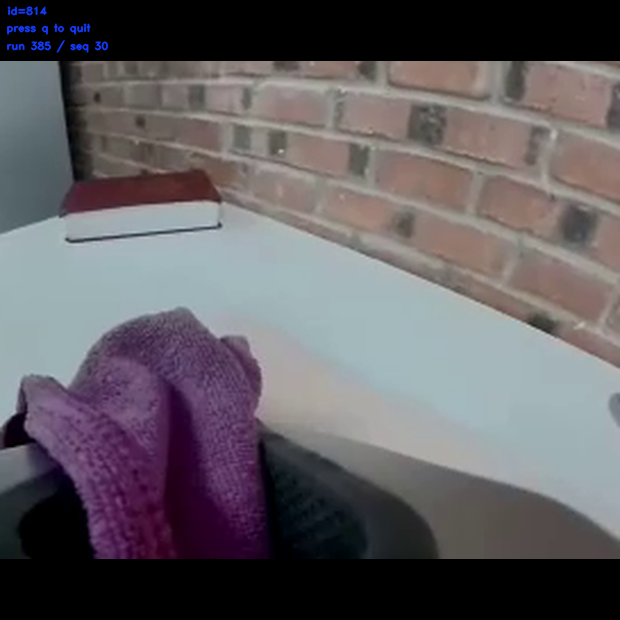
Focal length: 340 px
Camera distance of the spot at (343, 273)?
around 41.8 cm
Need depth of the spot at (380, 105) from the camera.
around 36.3 cm
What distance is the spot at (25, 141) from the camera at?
around 54.8 cm
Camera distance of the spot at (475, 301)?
around 41.8 cm
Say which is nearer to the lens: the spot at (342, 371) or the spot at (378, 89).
the spot at (342, 371)
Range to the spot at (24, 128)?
around 52.7 cm
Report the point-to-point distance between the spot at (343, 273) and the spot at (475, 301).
around 16.1 cm
